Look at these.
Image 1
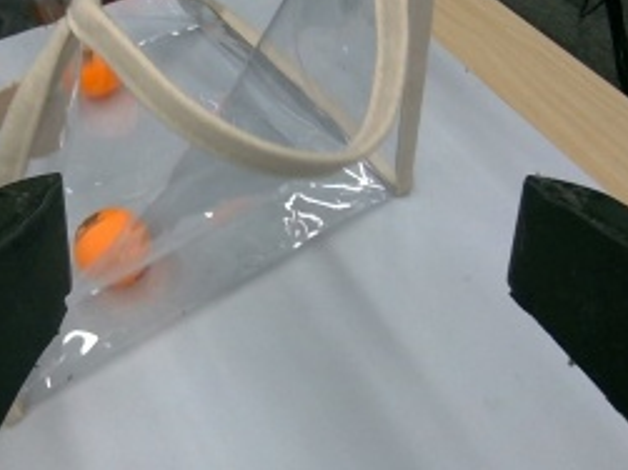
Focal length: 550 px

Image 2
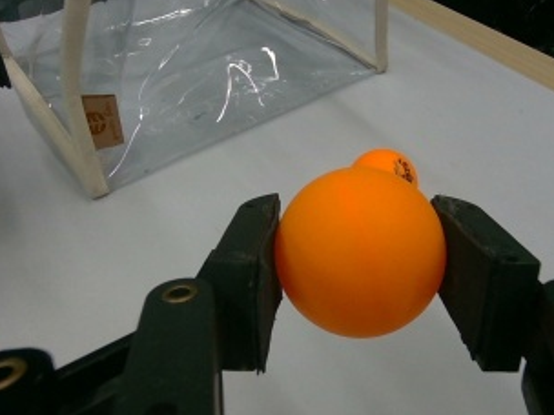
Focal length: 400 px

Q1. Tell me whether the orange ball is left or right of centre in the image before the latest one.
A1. left

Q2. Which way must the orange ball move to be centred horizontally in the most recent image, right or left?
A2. left

